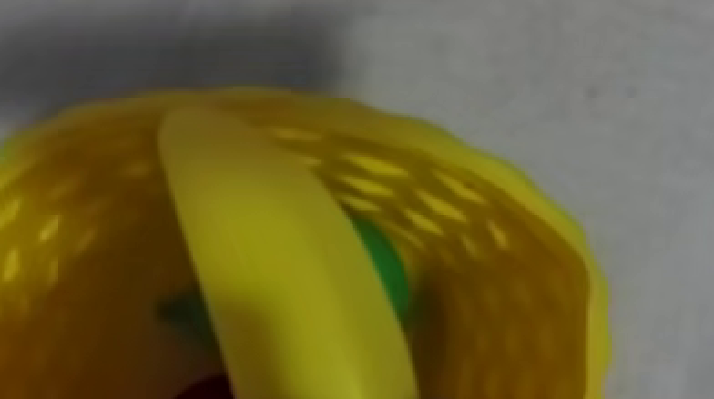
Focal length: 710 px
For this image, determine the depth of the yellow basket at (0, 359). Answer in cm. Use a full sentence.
Looking through the camera, the yellow basket at (0, 359) is about 20.8 cm away.
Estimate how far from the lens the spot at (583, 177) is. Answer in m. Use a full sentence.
The depth of the spot at (583, 177) is 0.303 m.
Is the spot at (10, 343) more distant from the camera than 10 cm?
Yes
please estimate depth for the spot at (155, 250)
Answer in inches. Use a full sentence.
From the lens, the spot at (155, 250) is about 10.3 in away.
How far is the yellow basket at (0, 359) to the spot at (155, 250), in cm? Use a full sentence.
The distance separating the yellow basket at (0, 359) and the spot at (155, 250) is roughly 7.6 cm.
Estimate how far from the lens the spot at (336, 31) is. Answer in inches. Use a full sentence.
In this image, the depth of the spot at (336, 31) is roughly 12.3 in.
